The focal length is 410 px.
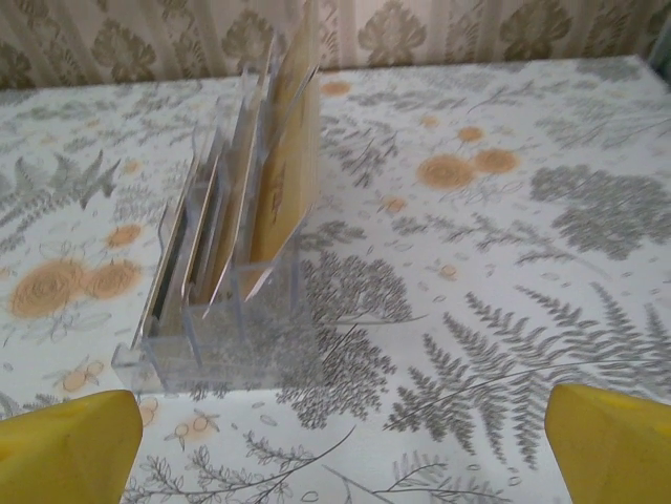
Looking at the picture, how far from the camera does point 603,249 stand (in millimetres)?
248

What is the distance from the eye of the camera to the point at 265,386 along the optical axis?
0.204 meters

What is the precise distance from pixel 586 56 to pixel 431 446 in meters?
0.428

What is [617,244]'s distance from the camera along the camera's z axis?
25.0 centimetres

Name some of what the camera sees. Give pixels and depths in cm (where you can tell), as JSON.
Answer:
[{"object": "cards", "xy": [283, 177], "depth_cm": 15.9}, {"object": "clear rack", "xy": [216, 341]}]

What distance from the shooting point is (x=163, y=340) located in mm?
169

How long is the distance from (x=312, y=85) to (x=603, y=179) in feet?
0.757

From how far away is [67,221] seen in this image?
30.0 centimetres

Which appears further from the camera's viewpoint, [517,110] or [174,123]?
[174,123]

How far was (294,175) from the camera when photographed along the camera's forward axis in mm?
149

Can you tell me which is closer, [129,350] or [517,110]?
[129,350]

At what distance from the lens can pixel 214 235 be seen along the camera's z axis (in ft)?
0.598

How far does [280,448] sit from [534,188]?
0.235m

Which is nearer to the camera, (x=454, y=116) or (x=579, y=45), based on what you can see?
(x=454, y=116)

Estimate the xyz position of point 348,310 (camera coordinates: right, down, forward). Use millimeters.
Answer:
(6, 33, 232)

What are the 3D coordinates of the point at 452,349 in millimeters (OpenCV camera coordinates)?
(59, 51, 213)

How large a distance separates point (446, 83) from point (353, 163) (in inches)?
5.81

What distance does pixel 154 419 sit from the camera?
7.84 inches
